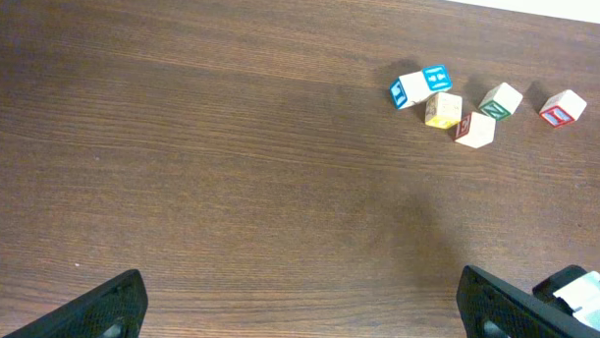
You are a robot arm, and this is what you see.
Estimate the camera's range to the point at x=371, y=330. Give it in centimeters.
About 33.1 centimetres

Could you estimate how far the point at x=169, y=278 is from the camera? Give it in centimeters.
About 31.9 centimetres

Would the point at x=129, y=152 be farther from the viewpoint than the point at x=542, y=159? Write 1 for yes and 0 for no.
0

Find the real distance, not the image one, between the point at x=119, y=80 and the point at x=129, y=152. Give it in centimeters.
About 8.7 centimetres

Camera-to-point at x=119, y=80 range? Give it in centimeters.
About 36.1 centimetres

